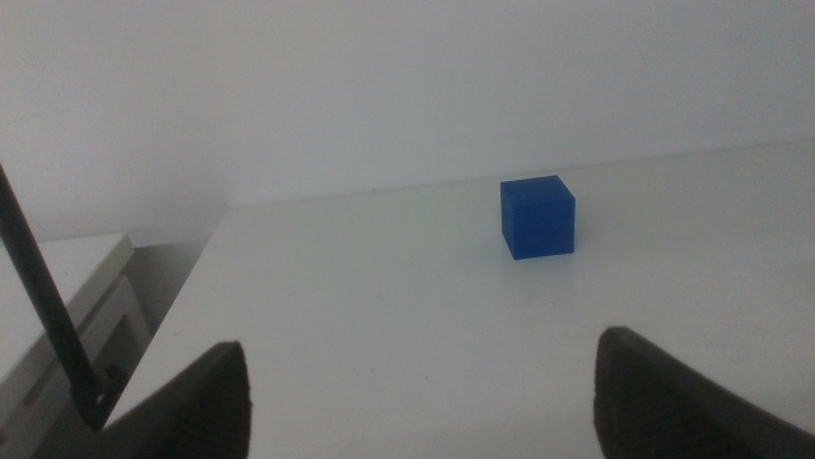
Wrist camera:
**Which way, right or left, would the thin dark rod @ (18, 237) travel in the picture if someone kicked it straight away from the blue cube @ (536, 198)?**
Left

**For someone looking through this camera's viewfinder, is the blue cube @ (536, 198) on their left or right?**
Right

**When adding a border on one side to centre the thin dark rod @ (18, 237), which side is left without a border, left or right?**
Right

